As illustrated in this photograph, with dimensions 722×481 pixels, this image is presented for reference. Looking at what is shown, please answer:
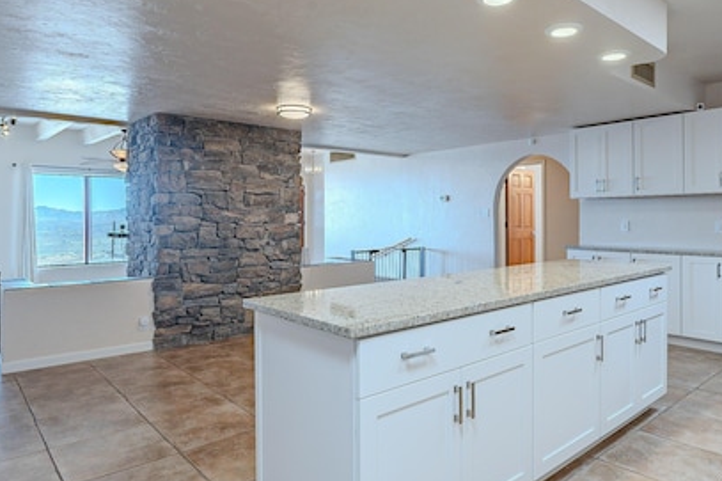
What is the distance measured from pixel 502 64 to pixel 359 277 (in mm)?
3957

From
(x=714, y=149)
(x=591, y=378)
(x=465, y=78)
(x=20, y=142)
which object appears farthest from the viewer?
(x=20, y=142)

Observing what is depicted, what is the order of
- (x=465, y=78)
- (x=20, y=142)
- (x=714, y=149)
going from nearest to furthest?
(x=465, y=78) → (x=714, y=149) → (x=20, y=142)

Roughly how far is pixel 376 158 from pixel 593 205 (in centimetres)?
418

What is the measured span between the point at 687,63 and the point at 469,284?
308cm

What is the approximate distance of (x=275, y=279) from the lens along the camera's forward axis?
229 inches

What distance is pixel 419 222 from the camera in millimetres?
8218

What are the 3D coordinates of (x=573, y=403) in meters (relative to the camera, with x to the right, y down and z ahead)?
(1.03, 0.78, 2.45)

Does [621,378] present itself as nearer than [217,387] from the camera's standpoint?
Yes

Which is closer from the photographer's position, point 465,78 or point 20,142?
point 465,78

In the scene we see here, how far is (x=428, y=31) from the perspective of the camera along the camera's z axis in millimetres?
2668

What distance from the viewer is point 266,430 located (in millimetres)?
2090

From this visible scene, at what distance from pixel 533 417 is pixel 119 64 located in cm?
319

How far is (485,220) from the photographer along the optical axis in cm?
720

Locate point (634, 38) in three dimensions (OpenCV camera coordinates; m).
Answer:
(1.44, -1.07, 2.56)

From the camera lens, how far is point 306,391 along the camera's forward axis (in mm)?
1845

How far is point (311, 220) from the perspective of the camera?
8227 mm

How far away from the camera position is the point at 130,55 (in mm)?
3209

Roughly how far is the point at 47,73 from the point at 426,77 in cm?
257

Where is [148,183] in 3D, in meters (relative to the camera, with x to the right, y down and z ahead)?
(-2.07, -0.57, 5.25)

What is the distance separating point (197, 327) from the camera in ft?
17.7

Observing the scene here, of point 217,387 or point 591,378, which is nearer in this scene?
point 591,378

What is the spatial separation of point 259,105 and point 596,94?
9.49 feet
